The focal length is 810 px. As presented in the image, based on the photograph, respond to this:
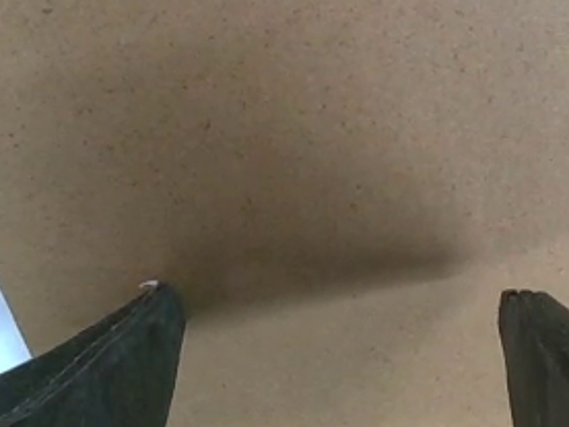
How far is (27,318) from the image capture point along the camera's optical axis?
0.161m

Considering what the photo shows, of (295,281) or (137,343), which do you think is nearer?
(137,343)

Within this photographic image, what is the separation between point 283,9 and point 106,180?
0.044 metres

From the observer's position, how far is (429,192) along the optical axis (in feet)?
0.515

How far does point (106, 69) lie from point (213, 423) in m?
0.082

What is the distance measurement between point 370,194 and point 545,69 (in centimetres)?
4.1

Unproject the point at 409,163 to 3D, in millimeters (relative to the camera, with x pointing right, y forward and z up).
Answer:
(24, 153, 9)

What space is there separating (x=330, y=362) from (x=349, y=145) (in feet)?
0.167

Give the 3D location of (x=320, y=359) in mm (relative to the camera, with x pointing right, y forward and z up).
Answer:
(8, 174, -31)

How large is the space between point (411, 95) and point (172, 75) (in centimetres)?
4.3

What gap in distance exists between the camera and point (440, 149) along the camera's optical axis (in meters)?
0.152

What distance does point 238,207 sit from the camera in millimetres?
154

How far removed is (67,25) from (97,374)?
58 millimetres

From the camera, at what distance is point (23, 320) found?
16.1 centimetres

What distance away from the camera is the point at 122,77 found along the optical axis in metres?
0.139

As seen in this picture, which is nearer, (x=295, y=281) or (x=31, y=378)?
(x=31, y=378)

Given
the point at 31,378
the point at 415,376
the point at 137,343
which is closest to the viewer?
the point at 31,378

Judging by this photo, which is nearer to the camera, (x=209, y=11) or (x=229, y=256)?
(x=209, y=11)

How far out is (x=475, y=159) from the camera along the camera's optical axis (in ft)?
0.507

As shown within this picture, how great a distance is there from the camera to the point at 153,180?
0.149m

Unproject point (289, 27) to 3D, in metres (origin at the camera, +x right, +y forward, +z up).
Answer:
(0.001, 0.137, 0.031)

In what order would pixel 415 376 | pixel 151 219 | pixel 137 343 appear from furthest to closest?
pixel 415 376 > pixel 151 219 > pixel 137 343

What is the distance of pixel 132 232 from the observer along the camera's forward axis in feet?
0.505
